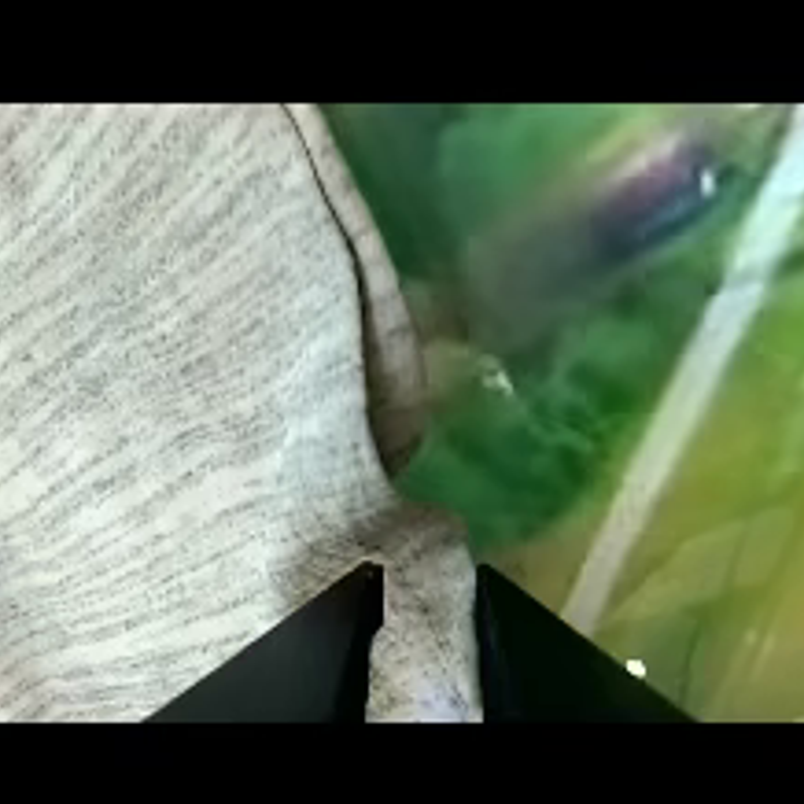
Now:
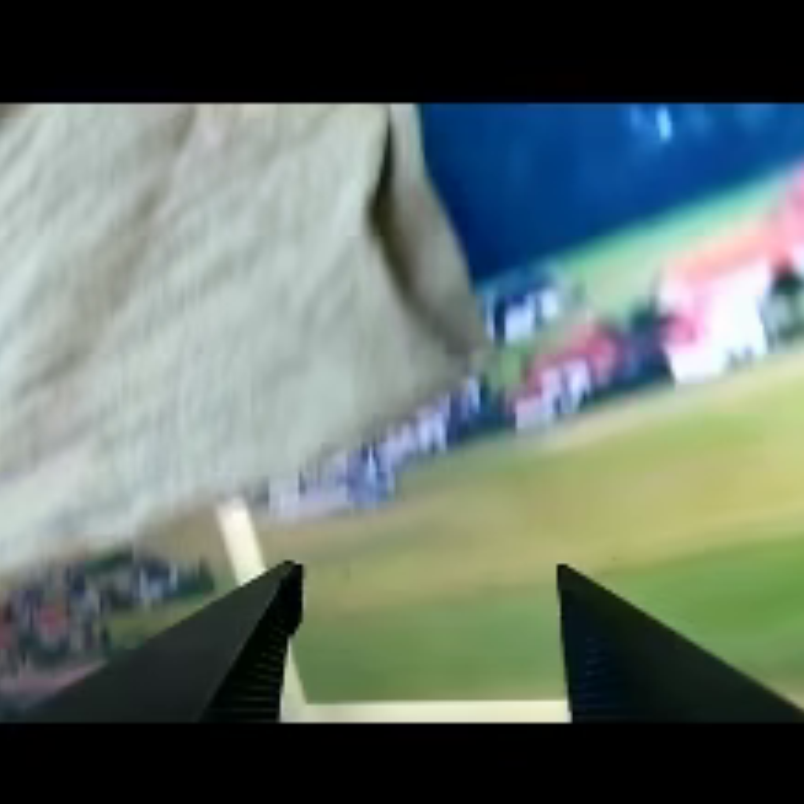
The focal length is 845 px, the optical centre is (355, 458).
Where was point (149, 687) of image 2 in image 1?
on the gripper
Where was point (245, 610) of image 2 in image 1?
on the gripper
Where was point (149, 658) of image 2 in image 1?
on the gripper
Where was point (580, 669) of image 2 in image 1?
on the gripper
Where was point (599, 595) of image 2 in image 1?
on the gripper
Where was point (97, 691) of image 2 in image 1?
on the gripper
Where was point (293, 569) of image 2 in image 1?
on the gripper
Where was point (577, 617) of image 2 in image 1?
on the gripper
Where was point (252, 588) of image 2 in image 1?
on the gripper
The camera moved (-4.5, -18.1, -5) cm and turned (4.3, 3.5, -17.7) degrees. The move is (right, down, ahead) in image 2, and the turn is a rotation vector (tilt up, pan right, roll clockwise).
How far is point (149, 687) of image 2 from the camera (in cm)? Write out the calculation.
In image 1: it moves with the camera, so can't triangulate
Depth by eye ≈ 11.1 cm
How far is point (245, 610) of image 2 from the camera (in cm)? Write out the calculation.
In image 1: it moves with the camera, so can't triangulate
Depth by eye ≈ 13.9 cm
